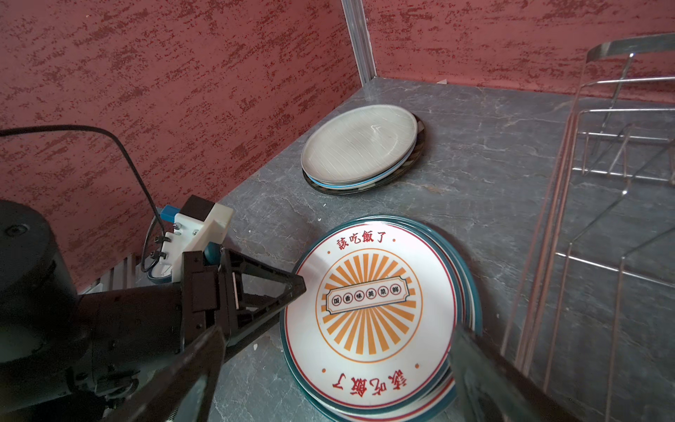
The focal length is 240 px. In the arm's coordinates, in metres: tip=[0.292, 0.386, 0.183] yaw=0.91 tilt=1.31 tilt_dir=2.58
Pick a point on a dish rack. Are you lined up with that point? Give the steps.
Dish rack: at (601, 249)
Where the gripper would land if it went straight down: (393, 405)
Gap right in the image ≈ 0.213 m
Gap up in the image ≈ 0.101 m
Image right, in the arm's axes = (cos(yaw), sin(yaw)) = (cos(0.91), sin(0.91)) = (0.614, 0.790)
Image up, in the arm's axes = (-sin(yaw), cos(yaw)) = (-0.790, 0.614)
Move = gap right * image right + gap up * image up = 0.213 * (0.614, 0.790) + 0.101 * (-0.790, 0.614) = (0.051, 0.230) m
New position = tip + move = (0.292, 0.386) + (0.051, 0.230) = (0.343, 0.616) m
Length of the move = sqrt(0.051^2 + 0.230^2) = 0.236 m
Lined up (within 0.02 m)? 0.236 >= 0.02, so no
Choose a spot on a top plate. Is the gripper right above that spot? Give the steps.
Top plate: at (359, 144)
Where the gripper would land if it went straight down: (393, 405)
Gap right in the image ≈ 0.009 m (as if seen from straight overhead; perspective puts the point's pixel left of the landing spot)
Gap up in the image ≈ 0.352 m
Image right, in the arm's axes = (cos(yaw), sin(yaw)) = (cos(0.91), sin(0.91)) = (0.614, 0.790)
Image up, in the arm's axes = (-sin(yaw), cos(yaw)) = (-0.790, 0.614)
Move = gap right * image right + gap up * image up = 0.009 * (0.614, 0.790) + 0.352 * (-0.790, 0.614) = (-0.273, 0.223) m
New position = tip + move = (0.292, 0.386) + (-0.273, 0.223) = (0.019, 0.609) m
Length of the move = sqrt((-0.273)^2 + 0.223^2) = 0.353 m
Lined up (within 0.02 m)? 0.353 >= 0.02, so no
